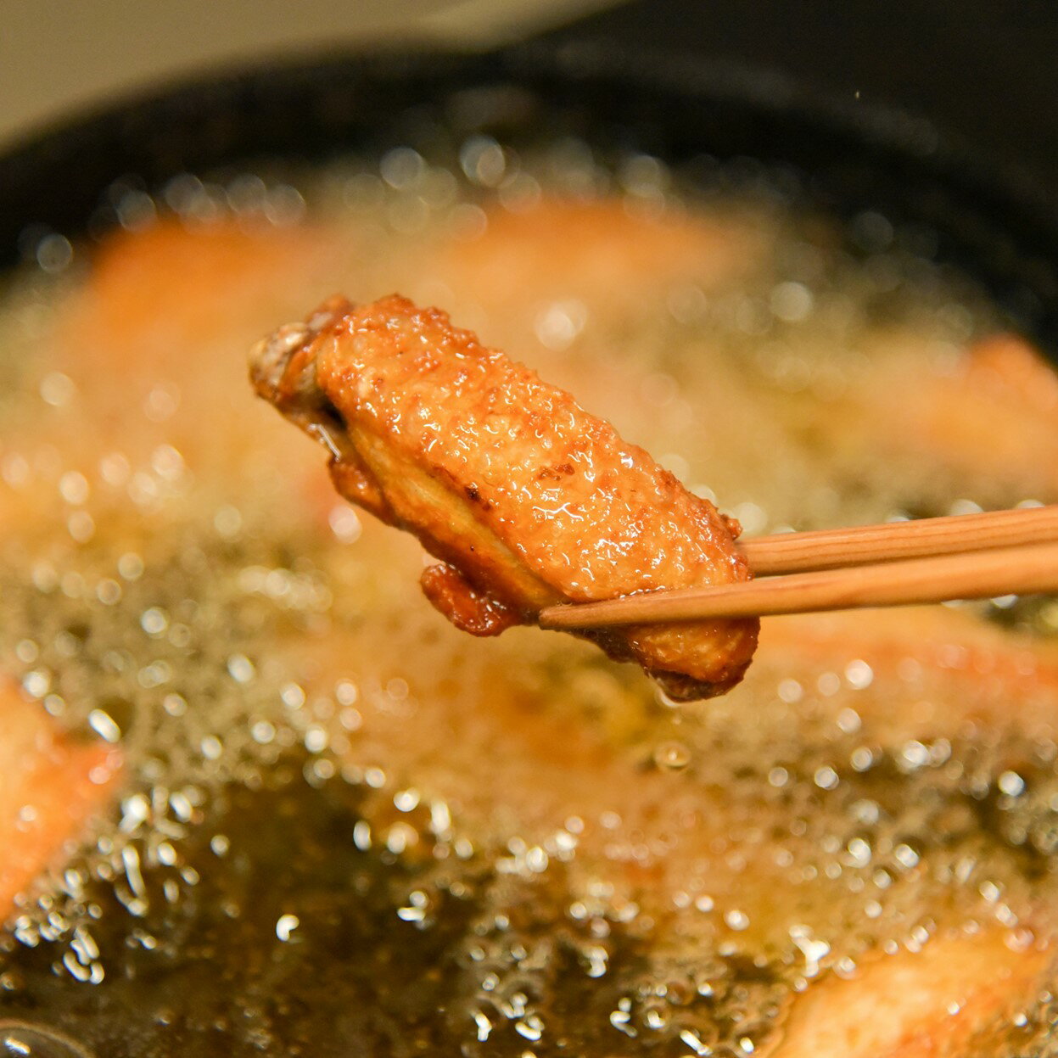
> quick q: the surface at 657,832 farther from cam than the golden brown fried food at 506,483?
Yes
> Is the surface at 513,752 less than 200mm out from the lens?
No
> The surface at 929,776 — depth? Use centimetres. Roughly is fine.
About 34cm
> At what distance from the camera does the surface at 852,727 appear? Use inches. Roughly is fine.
About 14in
